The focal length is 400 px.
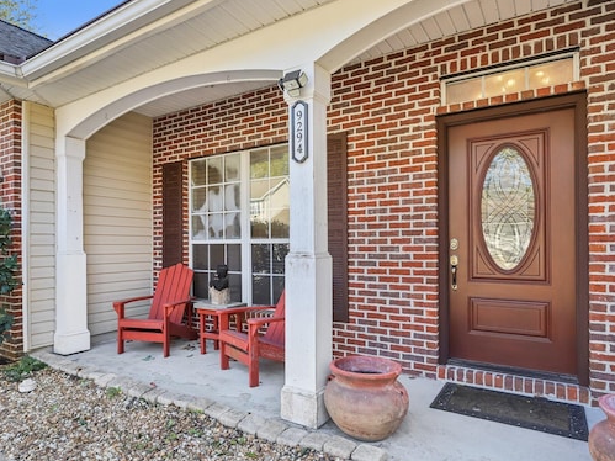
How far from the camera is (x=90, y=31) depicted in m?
2.94

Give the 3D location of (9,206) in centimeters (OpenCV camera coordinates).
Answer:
(-296, -24, 376)

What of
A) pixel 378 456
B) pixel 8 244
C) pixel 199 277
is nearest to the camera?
pixel 378 456

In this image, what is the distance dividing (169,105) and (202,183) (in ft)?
3.10

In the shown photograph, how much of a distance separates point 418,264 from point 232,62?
2.05 meters

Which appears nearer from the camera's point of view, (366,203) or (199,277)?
(366,203)

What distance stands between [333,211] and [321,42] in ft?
4.93

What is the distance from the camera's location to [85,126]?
386cm

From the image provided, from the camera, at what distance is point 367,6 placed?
229cm

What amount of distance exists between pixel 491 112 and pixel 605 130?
69 cm

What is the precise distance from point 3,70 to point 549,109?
439cm

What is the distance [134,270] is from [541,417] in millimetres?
4328

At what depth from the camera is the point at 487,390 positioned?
2.97m

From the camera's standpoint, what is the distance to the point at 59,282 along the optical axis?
3879 millimetres

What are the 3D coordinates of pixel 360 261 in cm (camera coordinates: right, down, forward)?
(44, 27, 348)

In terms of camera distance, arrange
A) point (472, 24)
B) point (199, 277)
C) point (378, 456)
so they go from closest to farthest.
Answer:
point (378, 456) < point (472, 24) < point (199, 277)

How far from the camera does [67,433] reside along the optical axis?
2336 mm

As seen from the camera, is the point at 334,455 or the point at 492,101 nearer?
the point at 334,455

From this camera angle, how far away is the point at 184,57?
3.02m

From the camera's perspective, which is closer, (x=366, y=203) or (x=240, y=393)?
(x=240, y=393)

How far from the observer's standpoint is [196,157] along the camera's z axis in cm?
470

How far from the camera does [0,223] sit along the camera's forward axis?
11.7 feet

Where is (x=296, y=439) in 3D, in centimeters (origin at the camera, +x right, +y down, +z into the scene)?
(-7, 117, 222)
